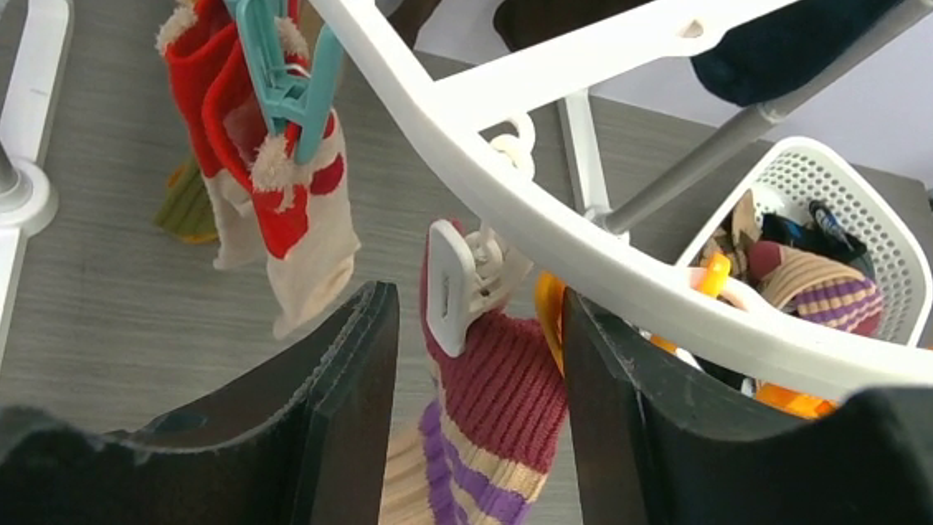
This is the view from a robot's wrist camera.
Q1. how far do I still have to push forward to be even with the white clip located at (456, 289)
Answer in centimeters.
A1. 0.9 centimeters.

